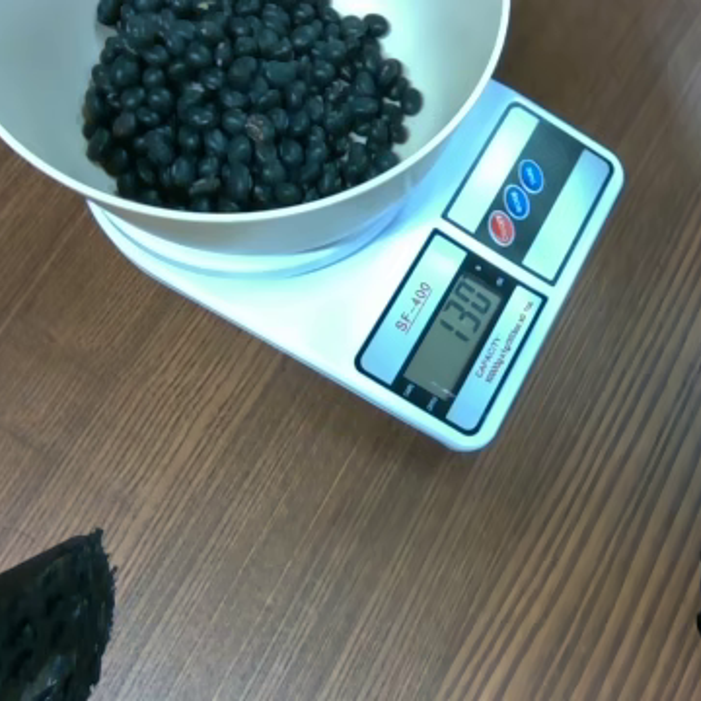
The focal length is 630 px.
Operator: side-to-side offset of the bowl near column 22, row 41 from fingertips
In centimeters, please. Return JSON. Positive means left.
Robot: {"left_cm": 12.9}
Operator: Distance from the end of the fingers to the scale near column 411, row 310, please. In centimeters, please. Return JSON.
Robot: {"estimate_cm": 16.6}
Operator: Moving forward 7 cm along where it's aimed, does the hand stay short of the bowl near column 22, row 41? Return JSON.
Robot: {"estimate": true}
